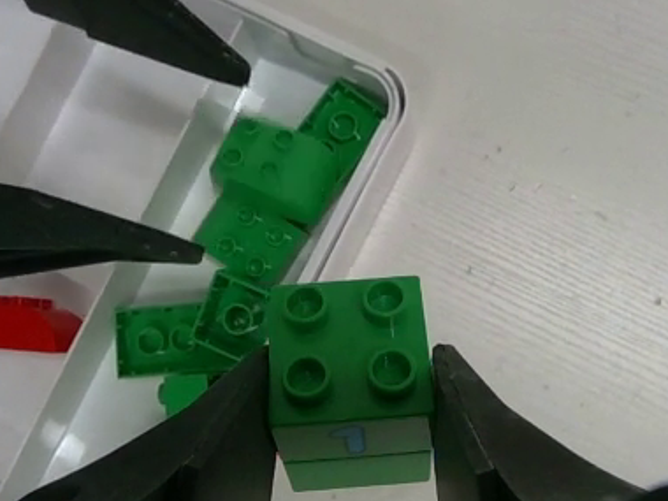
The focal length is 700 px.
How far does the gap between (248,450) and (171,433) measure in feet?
0.06

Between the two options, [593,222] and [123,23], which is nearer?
[123,23]

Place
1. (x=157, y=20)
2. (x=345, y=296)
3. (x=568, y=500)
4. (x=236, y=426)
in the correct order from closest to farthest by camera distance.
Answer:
(x=568, y=500), (x=236, y=426), (x=345, y=296), (x=157, y=20)

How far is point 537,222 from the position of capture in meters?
0.32

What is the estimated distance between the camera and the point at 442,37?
13.29 inches

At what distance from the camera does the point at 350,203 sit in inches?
11.31

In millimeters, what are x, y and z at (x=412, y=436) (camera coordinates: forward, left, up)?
(136, -16, -37)

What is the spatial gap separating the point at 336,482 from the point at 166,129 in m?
0.24

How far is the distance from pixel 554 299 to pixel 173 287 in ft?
0.59

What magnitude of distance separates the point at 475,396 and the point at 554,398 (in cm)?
22.0

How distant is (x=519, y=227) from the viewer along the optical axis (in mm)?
321

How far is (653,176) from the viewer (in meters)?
0.31

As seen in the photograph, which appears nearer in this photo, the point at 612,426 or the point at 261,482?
the point at 261,482

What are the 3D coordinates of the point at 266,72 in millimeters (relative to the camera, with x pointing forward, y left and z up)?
(339, 32, 85)

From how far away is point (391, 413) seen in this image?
129mm

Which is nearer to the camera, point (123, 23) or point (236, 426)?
point (236, 426)

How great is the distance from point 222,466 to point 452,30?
289 millimetres

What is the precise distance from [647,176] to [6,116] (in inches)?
12.41

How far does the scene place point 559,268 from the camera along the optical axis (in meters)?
0.32

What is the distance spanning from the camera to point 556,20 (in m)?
0.33

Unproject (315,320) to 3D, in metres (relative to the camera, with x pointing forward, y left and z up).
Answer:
(0.138, 0.004, -0.014)

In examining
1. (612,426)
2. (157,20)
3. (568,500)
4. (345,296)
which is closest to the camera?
(568,500)

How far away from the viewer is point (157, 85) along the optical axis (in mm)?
350
